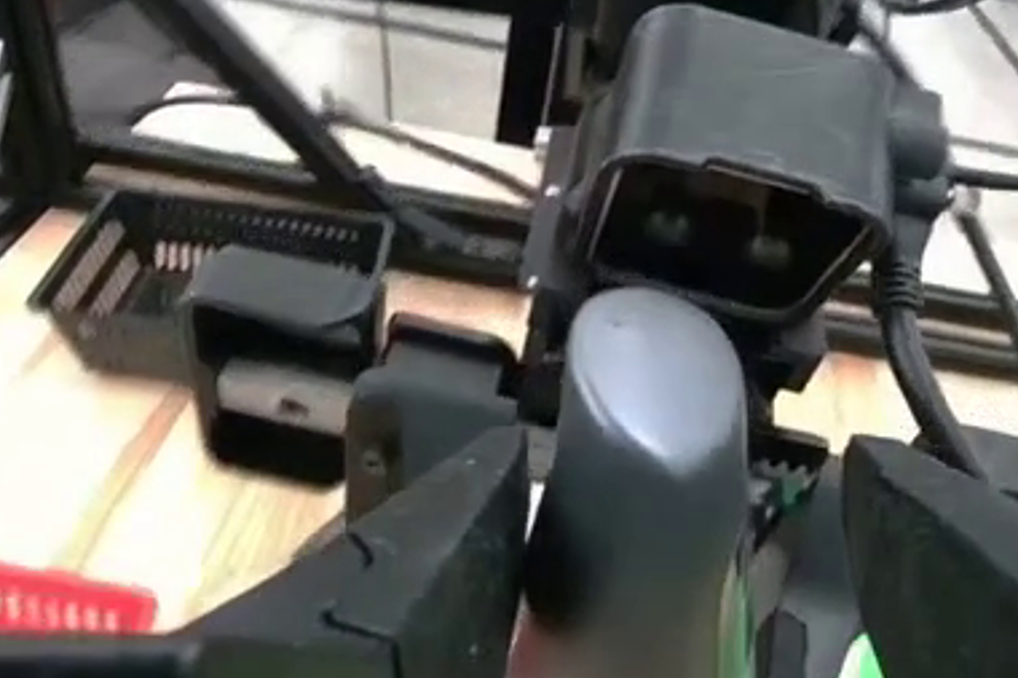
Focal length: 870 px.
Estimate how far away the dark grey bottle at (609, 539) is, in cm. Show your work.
Real span ~ 2.4 cm
Edges: (531, 539), (746, 539)
Span in pixels = 746 - 531 = 215 px
Distance = focal length * real span / span in pixels = 870 * 2.4 / 215 = 9.7 cm
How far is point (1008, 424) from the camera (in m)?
0.55
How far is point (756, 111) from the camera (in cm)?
14.2
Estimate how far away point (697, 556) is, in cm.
9.2
